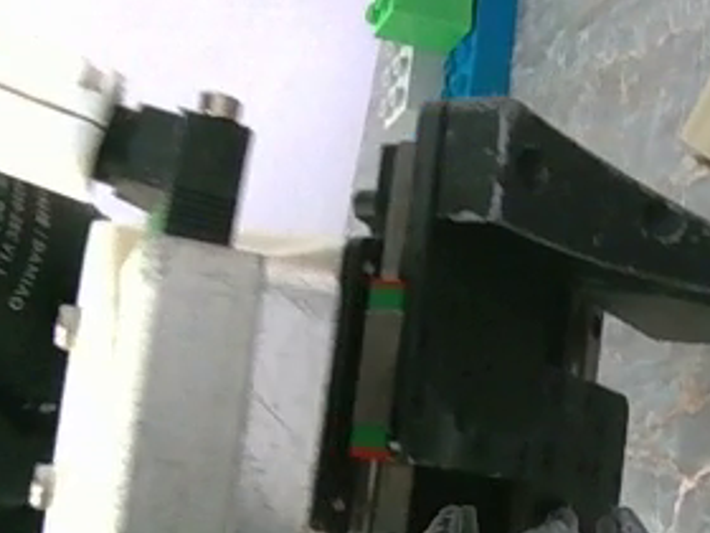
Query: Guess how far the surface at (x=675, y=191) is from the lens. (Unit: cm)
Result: I'd say 35.4 centimeters.
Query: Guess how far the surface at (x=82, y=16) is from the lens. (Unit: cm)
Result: I'd say 79.2 centimeters.
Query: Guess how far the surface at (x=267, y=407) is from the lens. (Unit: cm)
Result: I'd say 13.0 centimeters.
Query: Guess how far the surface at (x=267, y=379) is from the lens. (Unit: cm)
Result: I'd say 13.0 centimeters.
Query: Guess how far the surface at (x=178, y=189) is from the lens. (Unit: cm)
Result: I'd say 13.9 centimeters.
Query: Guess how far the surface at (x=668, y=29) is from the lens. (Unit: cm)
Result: I'd say 38.1 centimeters.
